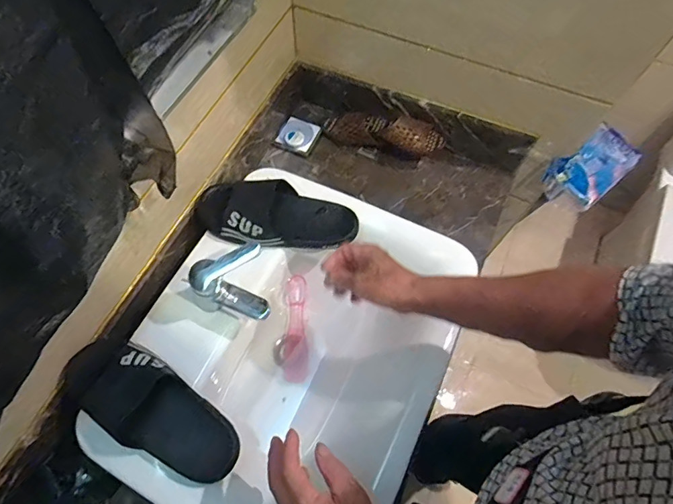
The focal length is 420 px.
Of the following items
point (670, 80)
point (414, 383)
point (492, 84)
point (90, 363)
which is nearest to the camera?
point (90, 363)

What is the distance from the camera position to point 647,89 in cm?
120.8

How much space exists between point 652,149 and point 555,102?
0.789 meters

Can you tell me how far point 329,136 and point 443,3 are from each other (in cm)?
34.3

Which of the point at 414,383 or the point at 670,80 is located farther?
the point at 670,80

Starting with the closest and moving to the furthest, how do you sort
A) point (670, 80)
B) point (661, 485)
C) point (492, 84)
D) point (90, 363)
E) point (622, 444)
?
1. point (661, 485)
2. point (622, 444)
3. point (90, 363)
4. point (492, 84)
5. point (670, 80)

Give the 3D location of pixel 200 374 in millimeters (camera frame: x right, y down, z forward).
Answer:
(-199, 179, 612)

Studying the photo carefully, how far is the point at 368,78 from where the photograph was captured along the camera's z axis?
0.886m

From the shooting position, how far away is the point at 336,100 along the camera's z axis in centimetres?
99.6

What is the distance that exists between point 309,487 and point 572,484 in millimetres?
229

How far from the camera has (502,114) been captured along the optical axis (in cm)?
83.4

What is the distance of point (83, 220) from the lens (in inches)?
16.62

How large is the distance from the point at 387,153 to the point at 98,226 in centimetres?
64.9

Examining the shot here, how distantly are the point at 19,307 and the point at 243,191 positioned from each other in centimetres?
37.3

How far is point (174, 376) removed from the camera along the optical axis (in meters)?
0.573

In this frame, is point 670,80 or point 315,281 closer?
point 315,281

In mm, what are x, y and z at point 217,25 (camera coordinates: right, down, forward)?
(-170, -321, 594)

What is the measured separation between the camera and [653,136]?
1293 millimetres

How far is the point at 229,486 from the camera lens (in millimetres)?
570

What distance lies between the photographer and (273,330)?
2.482 feet

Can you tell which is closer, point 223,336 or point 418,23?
point 223,336

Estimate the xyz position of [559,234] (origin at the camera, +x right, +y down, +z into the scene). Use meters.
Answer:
(0.818, -0.063, 1.609)

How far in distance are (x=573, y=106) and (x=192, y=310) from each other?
0.736 m
